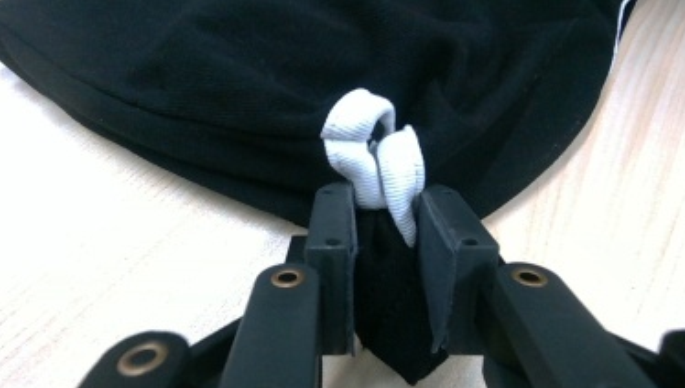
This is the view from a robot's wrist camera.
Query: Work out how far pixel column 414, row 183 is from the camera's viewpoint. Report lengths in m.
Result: It's roughly 0.094 meters from the lens.
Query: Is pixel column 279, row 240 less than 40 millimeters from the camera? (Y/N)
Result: N
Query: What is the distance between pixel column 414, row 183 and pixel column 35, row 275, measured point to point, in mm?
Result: Looks like 105 millimeters.
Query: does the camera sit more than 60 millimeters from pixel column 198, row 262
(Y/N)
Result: Y
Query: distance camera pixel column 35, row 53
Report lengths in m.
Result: About 0.114 meters.
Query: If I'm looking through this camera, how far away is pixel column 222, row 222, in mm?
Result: The depth is 103 millimeters.
